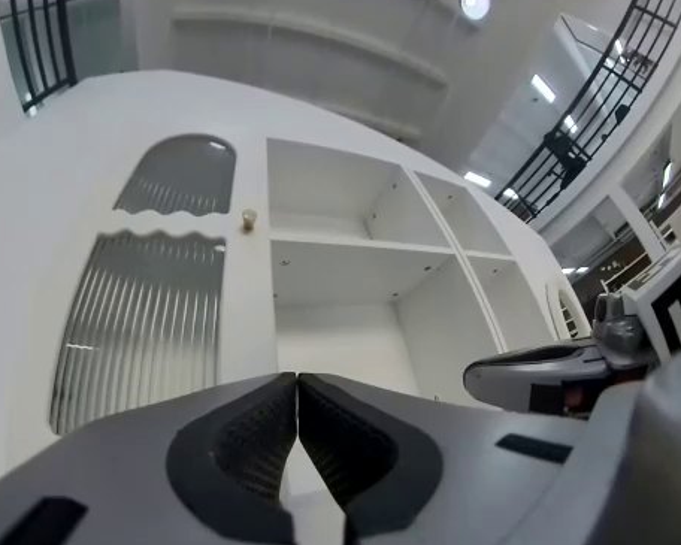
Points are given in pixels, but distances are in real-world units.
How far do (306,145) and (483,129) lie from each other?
16.897ft

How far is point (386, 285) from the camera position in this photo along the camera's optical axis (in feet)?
1.741

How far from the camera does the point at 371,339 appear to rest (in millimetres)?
560

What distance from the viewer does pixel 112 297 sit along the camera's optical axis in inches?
6.66

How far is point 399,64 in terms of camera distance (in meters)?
3.334

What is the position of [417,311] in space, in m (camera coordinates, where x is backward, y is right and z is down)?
(-0.564, 0.193, 0.096)

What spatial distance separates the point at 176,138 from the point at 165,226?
0.256 metres

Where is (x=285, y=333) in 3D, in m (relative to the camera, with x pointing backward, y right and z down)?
(-0.482, -0.118, 0.138)

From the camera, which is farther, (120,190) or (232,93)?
(232,93)

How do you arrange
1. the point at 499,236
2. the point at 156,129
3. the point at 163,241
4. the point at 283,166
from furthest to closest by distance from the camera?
the point at 499,236 > the point at 283,166 > the point at 156,129 > the point at 163,241

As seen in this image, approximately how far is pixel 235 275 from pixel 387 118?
530.9cm

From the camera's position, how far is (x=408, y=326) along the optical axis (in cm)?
59.1

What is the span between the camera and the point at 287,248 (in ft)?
1.075

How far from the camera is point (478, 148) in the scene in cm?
436.0

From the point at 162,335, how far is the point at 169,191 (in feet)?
0.722

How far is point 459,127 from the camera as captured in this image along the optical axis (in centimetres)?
415.8

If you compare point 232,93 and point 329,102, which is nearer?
point 232,93

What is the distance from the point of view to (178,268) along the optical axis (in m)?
0.218

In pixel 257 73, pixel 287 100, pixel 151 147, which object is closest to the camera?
pixel 151 147

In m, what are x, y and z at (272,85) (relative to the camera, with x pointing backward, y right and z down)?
(-3.209, -1.083, -3.394)

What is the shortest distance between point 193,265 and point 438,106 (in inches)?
227.37

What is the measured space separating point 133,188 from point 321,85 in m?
4.644

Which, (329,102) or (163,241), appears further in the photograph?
(329,102)
